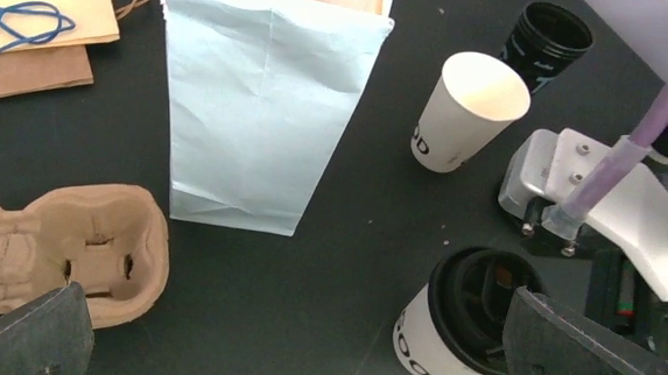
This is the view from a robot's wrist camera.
Please indicate whether the black lid at <475, 282> is to the right or left of the gripper jaws in the image. -> Right.
Would a 8 cm advance along the gripper axis leave the fingertips short of the level of the black lid at <475, 282>? (yes/no) -> Yes.
